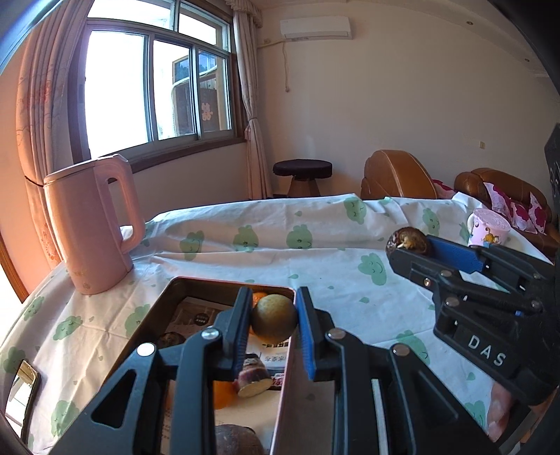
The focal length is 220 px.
- Estimate the distance between the camera and the cut brown fruit at pixel <252, 378>. [centimetres] No need to be exact.
- 15 centimeters.
- I need to know: is the brown metal tin at pixel <224, 282> over 10 centimeters from the camera?
- Yep.
- Next, the distance between the brown metal tin at pixel <224, 282> and pixel <326, 342>. [centimetres] No need to be exact.
- 17 centimeters.
- Kindly provide the distance between the small round yellow-brown fruit at pixel <274, 323> and the cut brown fruit at pixel <252, 378>. [centimetres] No need to be exact.
- 9 centimeters.
- How far do you reckon pixel <173, 326> is from pixel <280, 178>, in centimetres? No need to be exact.
- 235 centimeters.
- Is the small round yellow-brown fruit at pixel <274, 323> more in the foreground than pixel <326, 342>?
- Nope.
